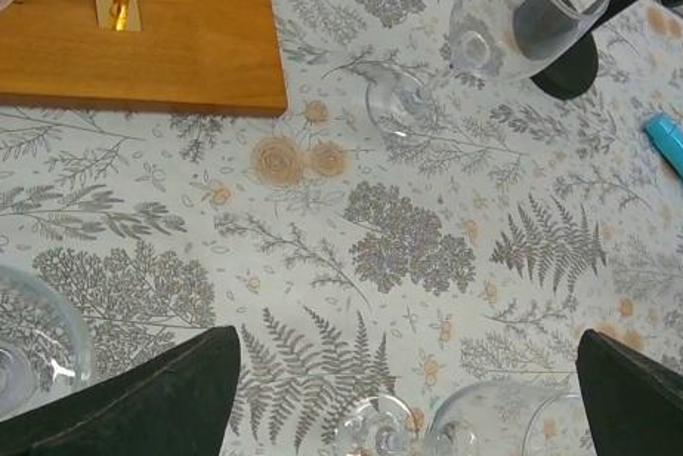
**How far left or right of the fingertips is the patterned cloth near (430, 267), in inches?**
Right by 0.5 in

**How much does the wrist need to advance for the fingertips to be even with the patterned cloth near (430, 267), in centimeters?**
23.3 cm

